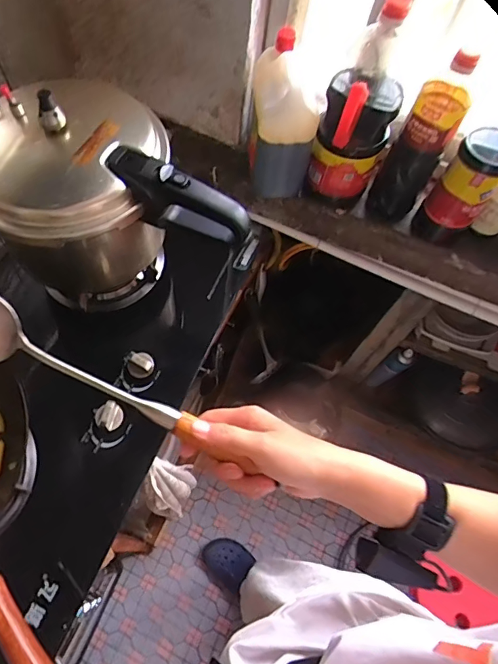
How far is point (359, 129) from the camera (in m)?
0.635
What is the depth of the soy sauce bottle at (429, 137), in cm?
65.9
